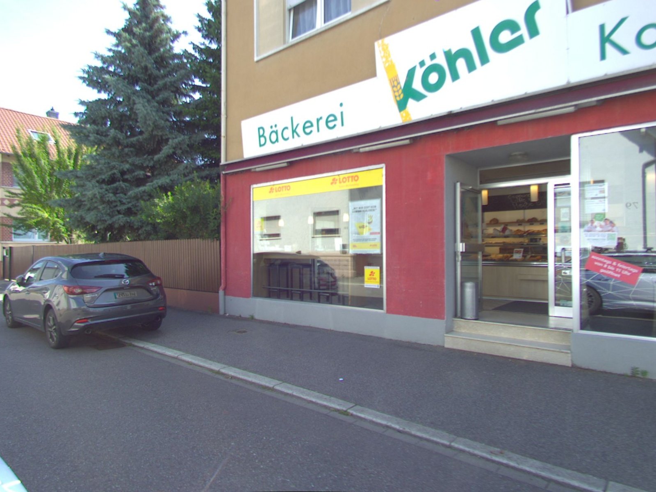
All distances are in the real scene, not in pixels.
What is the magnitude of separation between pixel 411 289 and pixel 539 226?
223 inches

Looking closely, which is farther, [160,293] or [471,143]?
[160,293]

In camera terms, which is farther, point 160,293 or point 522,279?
point 522,279

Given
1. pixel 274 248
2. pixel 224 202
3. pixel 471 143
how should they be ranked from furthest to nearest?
pixel 224 202 → pixel 274 248 → pixel 471 143

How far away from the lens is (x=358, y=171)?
6.77 meters

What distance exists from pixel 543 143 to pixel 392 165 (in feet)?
6.59

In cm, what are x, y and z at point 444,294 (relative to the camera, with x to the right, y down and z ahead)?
(163, 66, 587)

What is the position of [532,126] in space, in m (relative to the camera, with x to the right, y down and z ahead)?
(2.53, -1.44, 5.24)

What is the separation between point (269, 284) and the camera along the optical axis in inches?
341

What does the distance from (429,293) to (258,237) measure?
152 inches

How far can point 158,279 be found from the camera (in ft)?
22.7

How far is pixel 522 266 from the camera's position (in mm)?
8082

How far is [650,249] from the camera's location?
7537 mm

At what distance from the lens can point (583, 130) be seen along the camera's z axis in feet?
16.1

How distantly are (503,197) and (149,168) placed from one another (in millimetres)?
10092

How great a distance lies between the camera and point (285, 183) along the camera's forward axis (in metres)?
7.75

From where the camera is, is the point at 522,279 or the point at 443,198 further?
the point at 522,279

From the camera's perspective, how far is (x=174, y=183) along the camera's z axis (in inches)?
423

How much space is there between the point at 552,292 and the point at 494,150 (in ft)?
10.8

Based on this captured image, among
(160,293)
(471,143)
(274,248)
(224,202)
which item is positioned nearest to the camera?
(471,143)

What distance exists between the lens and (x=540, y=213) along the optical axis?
401 inches

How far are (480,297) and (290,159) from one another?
3948 mm

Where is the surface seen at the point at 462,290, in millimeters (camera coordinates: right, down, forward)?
(1927, 629, 6018)
